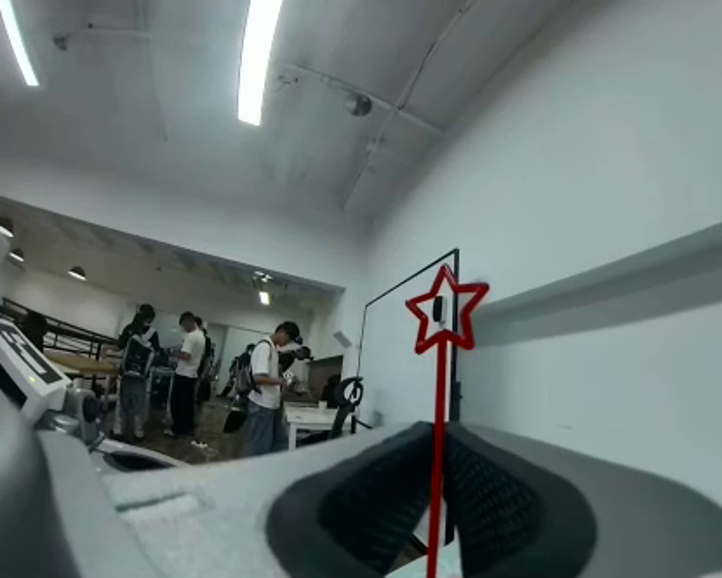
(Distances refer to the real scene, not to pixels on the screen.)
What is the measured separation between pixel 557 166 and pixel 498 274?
20.52 inches

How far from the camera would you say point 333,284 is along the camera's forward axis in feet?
10.31

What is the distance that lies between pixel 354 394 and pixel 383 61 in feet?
7.36

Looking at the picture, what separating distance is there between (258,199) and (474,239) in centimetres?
270.7

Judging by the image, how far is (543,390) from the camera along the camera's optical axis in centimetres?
81.0

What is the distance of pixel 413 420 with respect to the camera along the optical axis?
1136 mm

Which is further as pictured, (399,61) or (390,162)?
(390,162)

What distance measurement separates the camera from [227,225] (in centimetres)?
290.9

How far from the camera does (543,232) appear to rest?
0.81 meters

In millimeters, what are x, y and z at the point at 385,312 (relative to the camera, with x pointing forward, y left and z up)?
(1782, -160, -158)

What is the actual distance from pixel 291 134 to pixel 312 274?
1491 millimetres

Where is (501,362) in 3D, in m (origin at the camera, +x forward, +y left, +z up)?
(1.062, -0.631, -0.349)

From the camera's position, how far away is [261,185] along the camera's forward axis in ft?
10.38

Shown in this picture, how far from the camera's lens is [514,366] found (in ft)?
3.24

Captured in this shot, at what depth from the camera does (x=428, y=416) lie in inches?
40.40

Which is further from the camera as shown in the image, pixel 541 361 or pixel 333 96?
pixel 333 96

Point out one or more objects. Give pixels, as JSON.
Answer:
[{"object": "star stick", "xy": [439, 409]}]
